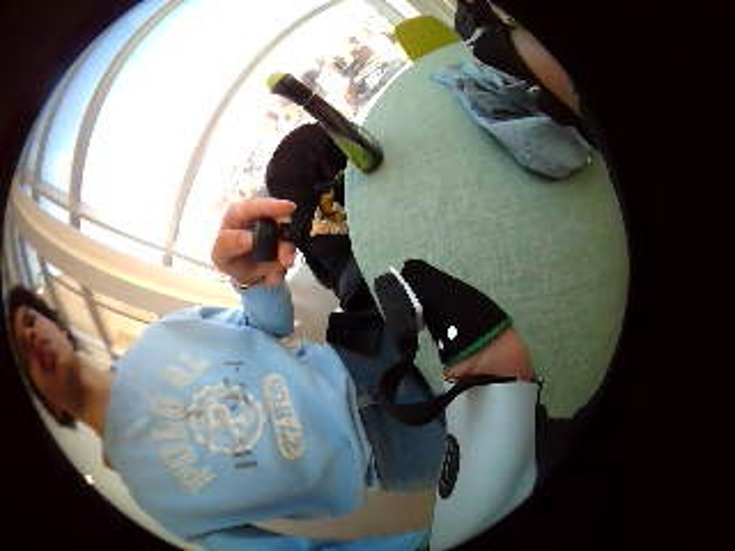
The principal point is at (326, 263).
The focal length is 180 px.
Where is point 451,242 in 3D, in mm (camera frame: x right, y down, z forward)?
(136, -23, 168)

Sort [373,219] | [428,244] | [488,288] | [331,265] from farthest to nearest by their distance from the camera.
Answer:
[331,265] → [373,219] → [428,244] → [488,288]

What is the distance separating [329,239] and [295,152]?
0.387 meters

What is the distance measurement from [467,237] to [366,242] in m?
0.143

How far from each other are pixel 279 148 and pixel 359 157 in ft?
1.615

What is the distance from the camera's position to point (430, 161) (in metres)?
0.214

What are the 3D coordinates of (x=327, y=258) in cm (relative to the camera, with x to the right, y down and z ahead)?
(0.4, -1.7, 59.2)

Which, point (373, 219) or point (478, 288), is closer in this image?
point (478, 288)

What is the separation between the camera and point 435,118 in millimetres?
223

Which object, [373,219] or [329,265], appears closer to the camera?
[373,219]

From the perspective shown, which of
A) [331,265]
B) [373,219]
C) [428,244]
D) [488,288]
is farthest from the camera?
[331,265]

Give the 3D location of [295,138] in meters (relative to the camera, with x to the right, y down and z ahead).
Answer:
(-0.126, -0.509, 0.625)

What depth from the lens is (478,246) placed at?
0.142m

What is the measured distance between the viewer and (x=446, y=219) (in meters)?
0.178

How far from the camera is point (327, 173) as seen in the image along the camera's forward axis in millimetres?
652

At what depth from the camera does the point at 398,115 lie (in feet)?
0.977

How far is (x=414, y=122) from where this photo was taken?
25.8 cm

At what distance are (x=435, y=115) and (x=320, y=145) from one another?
51.1cm

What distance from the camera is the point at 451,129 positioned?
19.4cm

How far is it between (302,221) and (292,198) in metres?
0.099

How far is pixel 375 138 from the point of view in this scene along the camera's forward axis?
1.088 ft

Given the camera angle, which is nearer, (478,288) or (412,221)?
(478,288)

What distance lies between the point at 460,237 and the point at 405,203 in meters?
0.096
